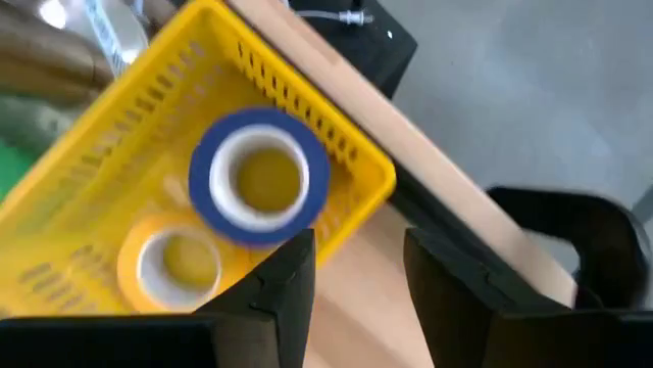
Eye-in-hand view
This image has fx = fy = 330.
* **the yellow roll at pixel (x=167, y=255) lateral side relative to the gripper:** left
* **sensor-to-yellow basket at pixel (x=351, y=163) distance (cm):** 15
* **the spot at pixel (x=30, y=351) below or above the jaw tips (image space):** below
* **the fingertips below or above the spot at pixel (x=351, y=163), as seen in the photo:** below
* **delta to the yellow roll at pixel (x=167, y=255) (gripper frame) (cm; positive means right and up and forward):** -10, -5, 6
